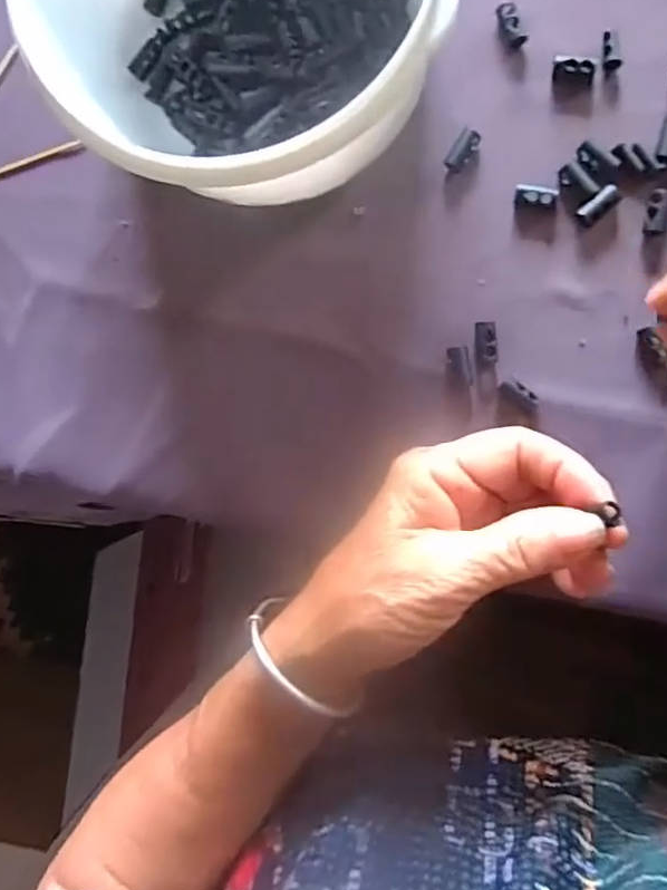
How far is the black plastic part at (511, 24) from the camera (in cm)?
28.8
